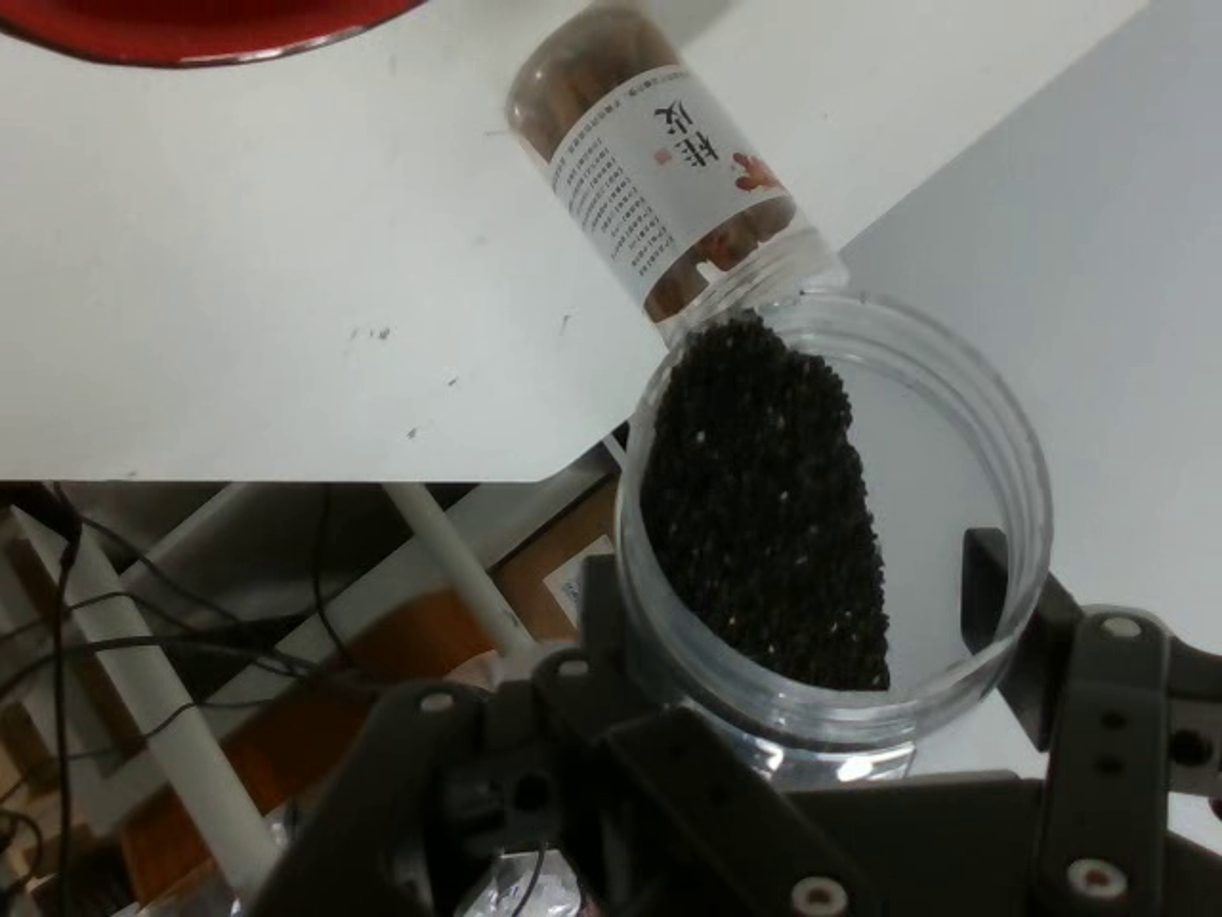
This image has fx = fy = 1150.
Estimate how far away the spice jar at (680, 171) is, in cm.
37.3
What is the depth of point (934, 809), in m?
0.11
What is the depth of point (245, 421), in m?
0.49
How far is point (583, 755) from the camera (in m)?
0.13
